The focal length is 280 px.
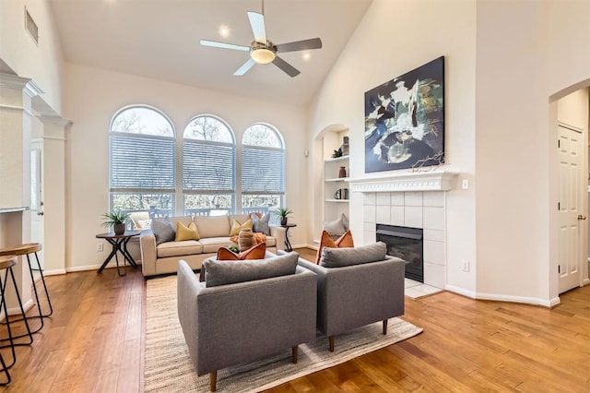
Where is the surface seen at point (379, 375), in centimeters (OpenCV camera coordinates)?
(59, 126, 197)

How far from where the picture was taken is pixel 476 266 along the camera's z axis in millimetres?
3445

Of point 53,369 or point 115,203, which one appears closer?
point 53,369

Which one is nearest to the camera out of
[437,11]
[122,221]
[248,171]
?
[437,11]

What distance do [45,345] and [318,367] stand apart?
2.30 m

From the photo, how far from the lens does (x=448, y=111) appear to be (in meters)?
3.71

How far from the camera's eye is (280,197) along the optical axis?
6664 millimetres

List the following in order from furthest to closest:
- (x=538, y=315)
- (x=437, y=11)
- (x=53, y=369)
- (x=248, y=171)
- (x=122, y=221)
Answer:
(x=248, y=171), (x=122, y=221), (x=437, y=11), (x=538, y=315), (x=53, y=369)

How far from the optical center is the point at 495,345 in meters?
2.35

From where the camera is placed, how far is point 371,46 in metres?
4.87

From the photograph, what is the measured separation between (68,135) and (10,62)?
7.05 ft

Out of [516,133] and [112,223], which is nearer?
[516,133]

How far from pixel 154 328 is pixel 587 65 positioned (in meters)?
5.02

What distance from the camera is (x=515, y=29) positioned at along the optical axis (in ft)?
10.5

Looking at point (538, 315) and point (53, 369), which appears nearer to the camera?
point (53, 369)

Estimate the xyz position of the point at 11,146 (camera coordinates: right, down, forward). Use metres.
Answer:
(-2.96, -0.52, 2.93)

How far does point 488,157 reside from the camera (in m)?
3.39

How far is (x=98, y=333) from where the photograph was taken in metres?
2.59

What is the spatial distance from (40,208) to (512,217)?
736 centimetres

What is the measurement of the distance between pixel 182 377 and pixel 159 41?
4838mm

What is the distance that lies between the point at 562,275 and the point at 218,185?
5660mm

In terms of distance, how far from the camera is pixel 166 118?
5406 millimetres

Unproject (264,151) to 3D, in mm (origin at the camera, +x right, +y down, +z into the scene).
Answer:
(-706, -1022, 6426)
